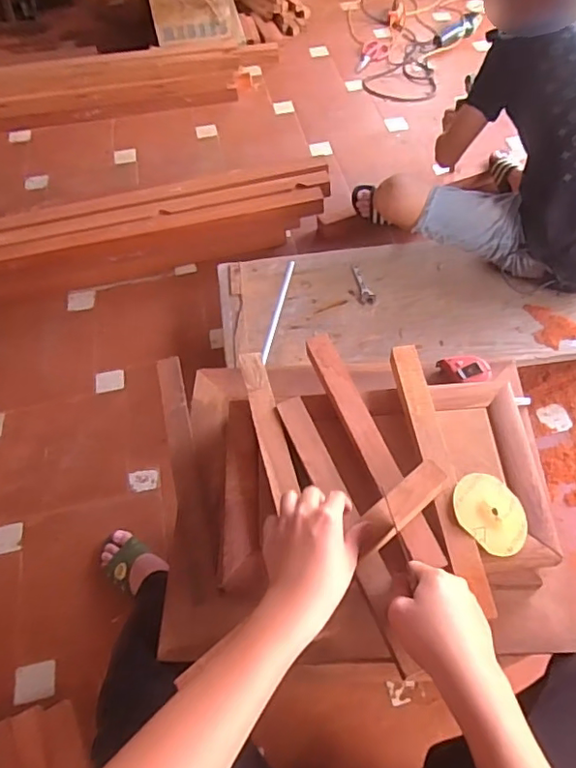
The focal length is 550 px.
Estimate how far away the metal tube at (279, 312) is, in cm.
137.3
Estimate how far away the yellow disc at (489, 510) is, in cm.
61.4
